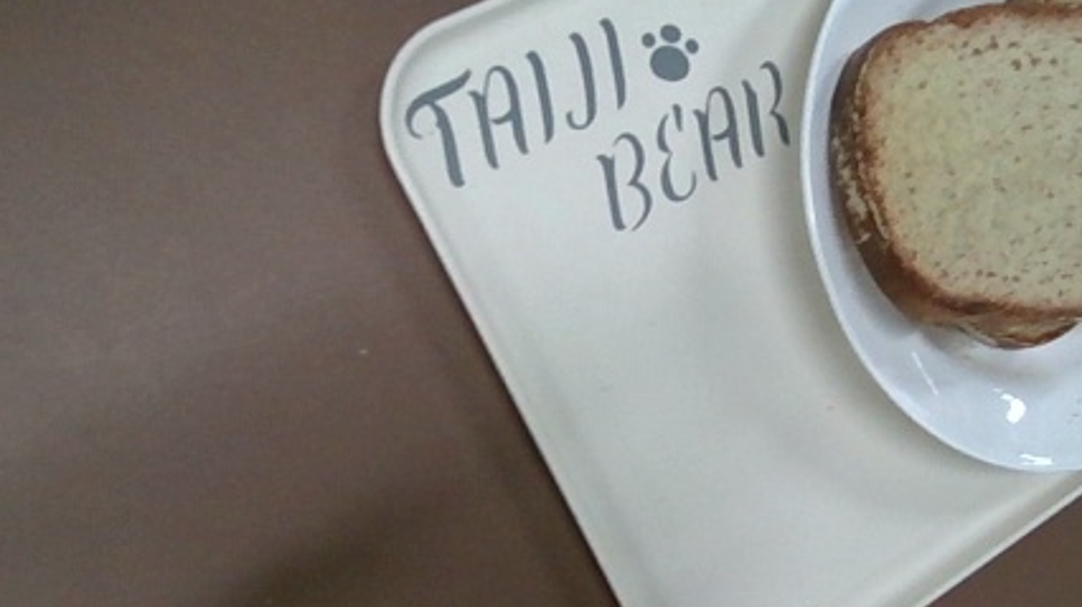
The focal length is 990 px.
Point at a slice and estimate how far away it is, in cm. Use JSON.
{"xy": [1029, 161], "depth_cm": 32.2}
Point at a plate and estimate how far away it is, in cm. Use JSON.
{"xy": [1075, 402], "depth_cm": 40.1}
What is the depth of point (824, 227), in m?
0.330
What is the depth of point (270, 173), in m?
0.303
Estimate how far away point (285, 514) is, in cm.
31.1
